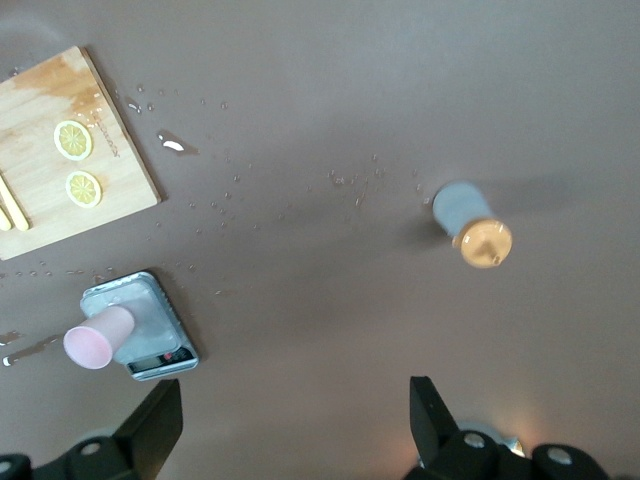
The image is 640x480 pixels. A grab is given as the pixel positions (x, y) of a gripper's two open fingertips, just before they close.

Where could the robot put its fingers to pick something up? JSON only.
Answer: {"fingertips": [[448, 252], [508, 214]]}

